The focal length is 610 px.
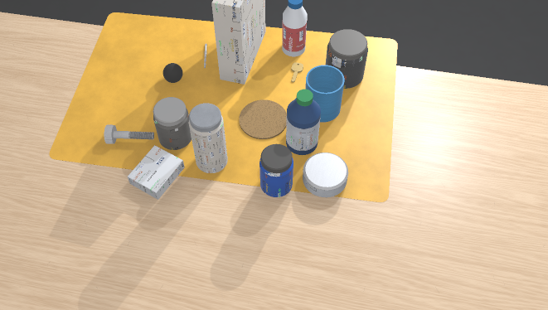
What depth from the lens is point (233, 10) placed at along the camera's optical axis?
3.798 ft

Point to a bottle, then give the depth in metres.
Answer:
[303, 123], 1.139 metres

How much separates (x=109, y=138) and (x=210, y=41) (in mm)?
350

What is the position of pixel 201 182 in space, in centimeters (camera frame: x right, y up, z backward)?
(-14.0, -5.4, -118.7)

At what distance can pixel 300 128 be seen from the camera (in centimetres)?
115.2

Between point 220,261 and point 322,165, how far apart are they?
26.3 centimetres

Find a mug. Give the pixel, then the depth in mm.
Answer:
(326,84), 1280 mm

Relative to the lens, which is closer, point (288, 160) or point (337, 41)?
point (288, 160)

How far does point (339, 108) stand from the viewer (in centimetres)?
126.2

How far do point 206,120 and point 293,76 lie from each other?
1.048 ft

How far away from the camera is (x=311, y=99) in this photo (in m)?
1.116

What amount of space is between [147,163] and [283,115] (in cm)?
29.8

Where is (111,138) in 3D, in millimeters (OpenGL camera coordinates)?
(-325, 32, -1213)

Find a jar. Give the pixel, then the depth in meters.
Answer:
(172,123), 1.158 meters

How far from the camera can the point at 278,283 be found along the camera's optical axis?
3.509ft

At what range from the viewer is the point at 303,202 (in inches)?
45.75

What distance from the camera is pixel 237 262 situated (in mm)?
1092

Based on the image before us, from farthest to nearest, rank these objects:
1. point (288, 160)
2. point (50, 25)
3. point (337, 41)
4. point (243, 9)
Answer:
point (50, 25) → point (337, 41) → point (243, 9) → point (288, 160)

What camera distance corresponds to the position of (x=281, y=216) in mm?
1145

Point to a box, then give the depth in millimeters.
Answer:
[240,19], 1172 millimeters

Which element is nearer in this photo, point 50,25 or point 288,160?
point 288,160
